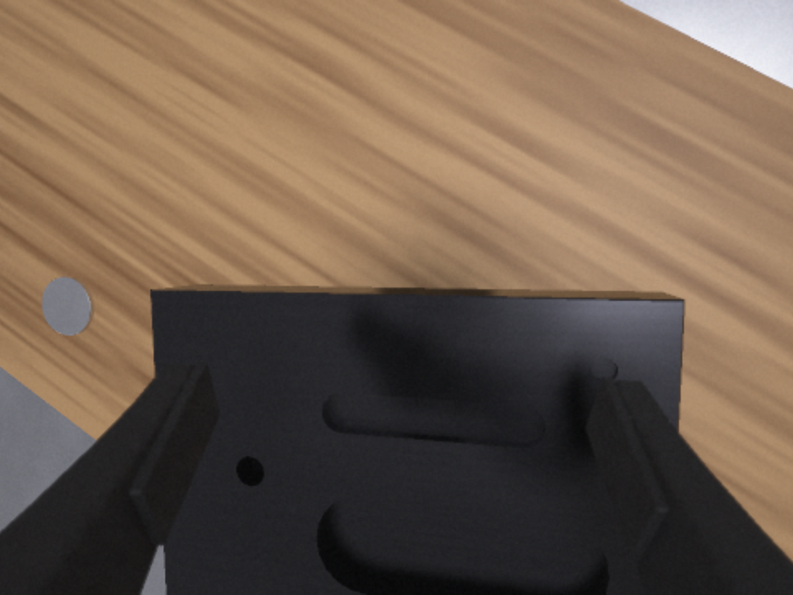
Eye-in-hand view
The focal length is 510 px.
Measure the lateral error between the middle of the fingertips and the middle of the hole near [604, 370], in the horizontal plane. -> 1.6 in
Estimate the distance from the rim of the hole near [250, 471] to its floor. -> 0.3 in
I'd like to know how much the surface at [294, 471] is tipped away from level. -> 0°
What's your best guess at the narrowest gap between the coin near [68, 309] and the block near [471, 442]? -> 1.7 in
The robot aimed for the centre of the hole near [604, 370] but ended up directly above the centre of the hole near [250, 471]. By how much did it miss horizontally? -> 4.1 in
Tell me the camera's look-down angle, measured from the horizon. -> 74°
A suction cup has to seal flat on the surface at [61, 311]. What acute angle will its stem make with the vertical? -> 0°
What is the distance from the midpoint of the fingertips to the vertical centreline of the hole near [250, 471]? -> 2.7 in
